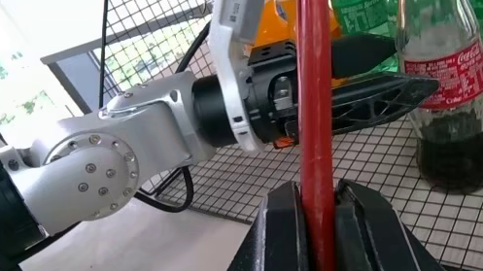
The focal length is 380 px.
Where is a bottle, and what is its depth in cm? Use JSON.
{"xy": [439, 43], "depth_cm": 21.8}
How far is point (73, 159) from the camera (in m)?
0.211
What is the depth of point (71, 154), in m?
0.212
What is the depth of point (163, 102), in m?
0.235
